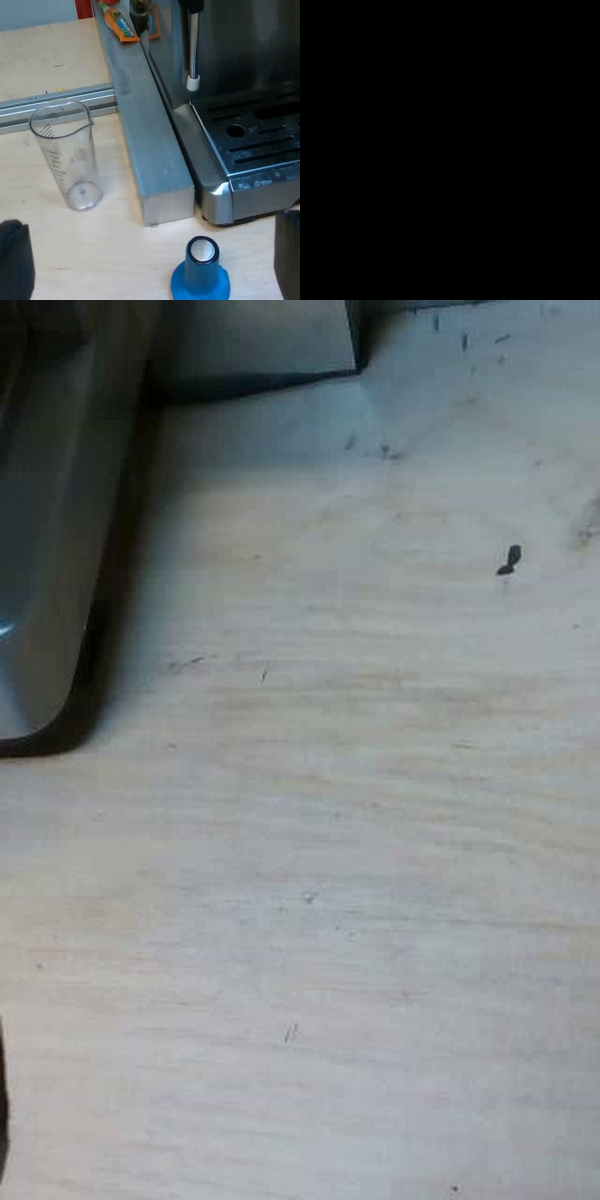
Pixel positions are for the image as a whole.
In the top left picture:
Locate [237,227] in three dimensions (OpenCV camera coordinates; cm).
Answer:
(8.6, 7.7, 37.4)

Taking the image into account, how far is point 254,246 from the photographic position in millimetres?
359

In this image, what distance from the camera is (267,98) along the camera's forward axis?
420mm

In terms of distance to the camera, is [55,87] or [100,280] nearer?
[100,280]

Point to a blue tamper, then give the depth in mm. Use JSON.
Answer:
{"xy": [200, 273], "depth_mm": 283}

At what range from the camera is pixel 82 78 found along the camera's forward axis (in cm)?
56.3

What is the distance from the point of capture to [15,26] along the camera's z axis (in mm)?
844

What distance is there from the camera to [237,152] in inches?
14.41

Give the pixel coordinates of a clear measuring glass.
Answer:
[67, 155]

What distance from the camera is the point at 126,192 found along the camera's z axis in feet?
1.349

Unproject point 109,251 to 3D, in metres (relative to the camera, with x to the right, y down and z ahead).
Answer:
(-0.039, 0.098, 0.362)

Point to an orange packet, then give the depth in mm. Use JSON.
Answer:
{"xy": [122, 26], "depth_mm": 536}

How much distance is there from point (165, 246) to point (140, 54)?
0.862ft

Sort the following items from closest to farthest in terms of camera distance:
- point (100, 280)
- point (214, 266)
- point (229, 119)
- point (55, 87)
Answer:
point (214, 266), point (100, 280), point (229, 119), point (55, 87)

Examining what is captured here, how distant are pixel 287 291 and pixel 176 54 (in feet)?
1.005

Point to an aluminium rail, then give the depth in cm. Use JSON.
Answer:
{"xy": [12, 111], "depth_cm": 47.5}

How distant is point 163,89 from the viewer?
44.9 centimetres

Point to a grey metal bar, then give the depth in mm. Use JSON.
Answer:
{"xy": [147, 134], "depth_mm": 400}

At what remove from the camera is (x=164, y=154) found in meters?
0.378

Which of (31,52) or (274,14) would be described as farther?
(31,52)

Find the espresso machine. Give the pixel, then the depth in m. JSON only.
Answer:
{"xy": [263, 56], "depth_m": 0.407}

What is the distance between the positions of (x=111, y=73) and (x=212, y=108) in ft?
0.473

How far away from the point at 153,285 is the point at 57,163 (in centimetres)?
13.9
